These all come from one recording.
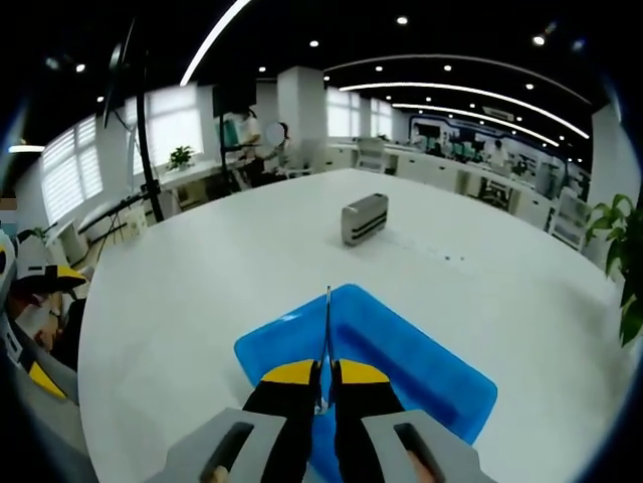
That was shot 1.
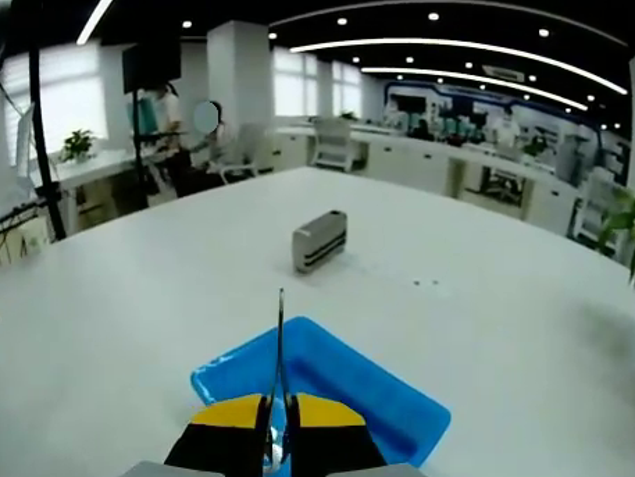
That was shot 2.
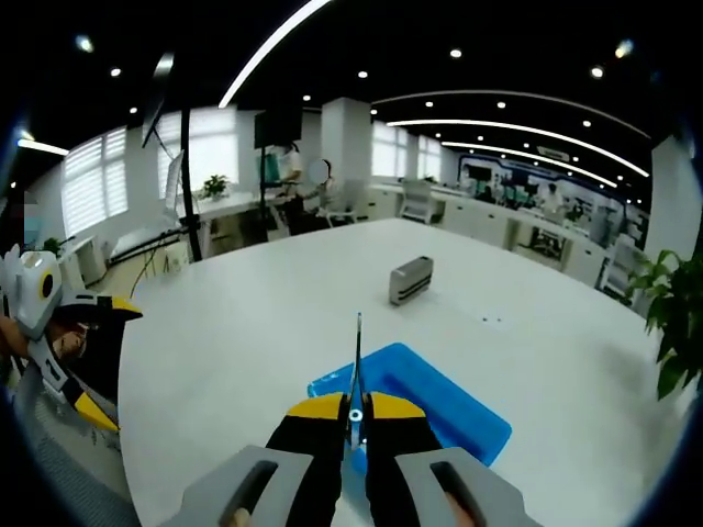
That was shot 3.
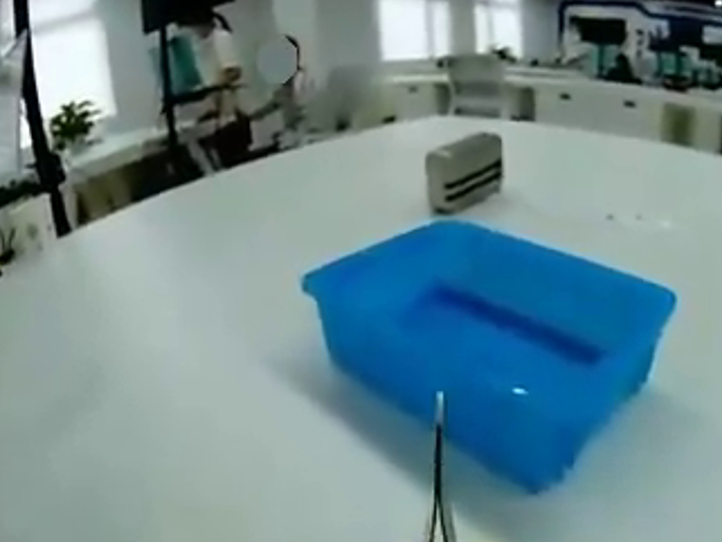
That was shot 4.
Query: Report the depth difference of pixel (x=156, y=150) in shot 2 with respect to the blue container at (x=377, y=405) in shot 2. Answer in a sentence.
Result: With the blue container at (x=377, y=405) in shot 2 set to zero depth, pixel (x=156, y=150) in shot 2 sits at 1736 millimeters.
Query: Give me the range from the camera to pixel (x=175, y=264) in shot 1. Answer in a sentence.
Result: In camera coordinates, pixel (x=175, y=264) in shot 1 has a depth of 323 millimeters.
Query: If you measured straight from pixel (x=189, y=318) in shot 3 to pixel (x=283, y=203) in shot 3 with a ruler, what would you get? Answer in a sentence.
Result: A string stretched from pixel (x=189, y=318) in shot 3 to pixel (x=283, y=203) in shot 3 would measure 2080 millimeters.
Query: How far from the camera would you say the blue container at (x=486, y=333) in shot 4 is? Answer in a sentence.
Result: From where the picture was taken, the blue container at (x=486, y=333) in shot 4 is about 280 millimeters away.
